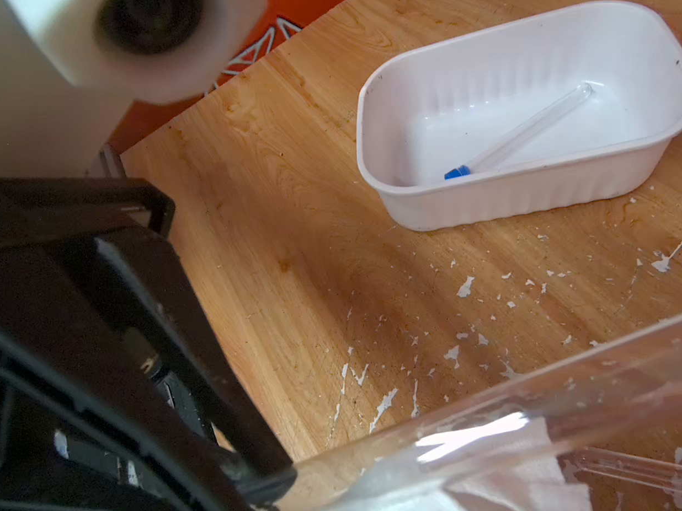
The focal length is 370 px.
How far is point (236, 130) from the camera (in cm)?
48.5
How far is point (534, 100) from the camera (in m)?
0.372
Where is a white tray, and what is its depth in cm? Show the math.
Position in the image: (529, 203)
Endpoints: (505, 23), (550, 209)
Size in the image = √((550 − 505)² + (209 − 23)²) = 191 px
Physical size ≈ 16.9 cm
Depth = focal length × physical size / size in the image = 370 × 16.9 / 191 = 32.7 cm
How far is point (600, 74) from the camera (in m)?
0.345
